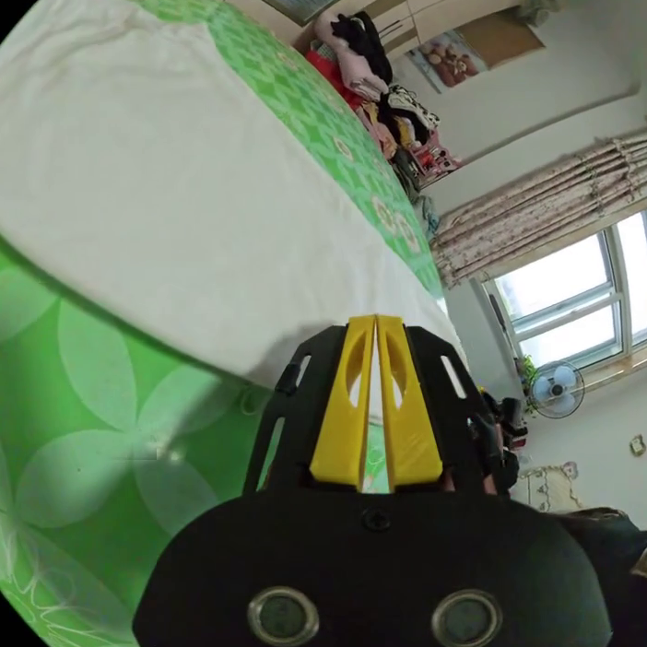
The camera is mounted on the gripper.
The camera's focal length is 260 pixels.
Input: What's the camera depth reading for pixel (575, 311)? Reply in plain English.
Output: In this image, the depth of pixel (575, 311) is roughly 1.98m.
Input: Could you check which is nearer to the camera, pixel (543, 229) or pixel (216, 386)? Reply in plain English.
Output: Of pixel (543, 229) and pixel (216, 386), the one in front from the camera's view is pixel (216, 386).
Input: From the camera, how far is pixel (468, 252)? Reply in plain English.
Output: Pixel (468, 252) sits 1.84m from the camera.
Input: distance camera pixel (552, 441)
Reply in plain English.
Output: The picture puts pixel (552, 441) at a depth of 2.12m.
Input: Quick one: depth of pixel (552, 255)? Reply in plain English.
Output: In camera coordinates, pixel (552, 255) has a depth of 1.91m.
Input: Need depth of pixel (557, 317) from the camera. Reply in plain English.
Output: Pixel (557, 317) appears at a camera distance of 2.12m.
